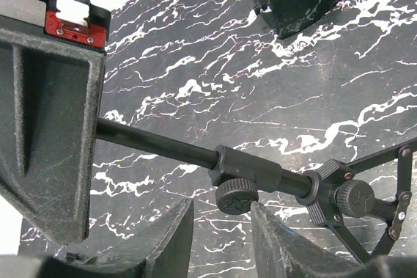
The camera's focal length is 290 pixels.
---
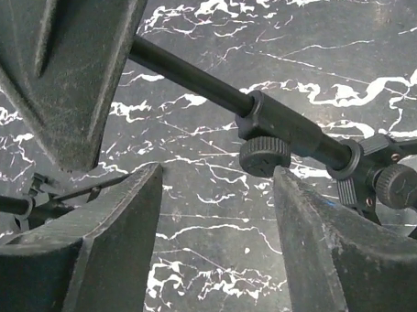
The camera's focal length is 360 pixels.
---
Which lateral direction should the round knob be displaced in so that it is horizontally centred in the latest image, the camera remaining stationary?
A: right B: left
B
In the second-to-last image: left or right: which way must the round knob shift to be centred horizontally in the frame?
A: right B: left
B
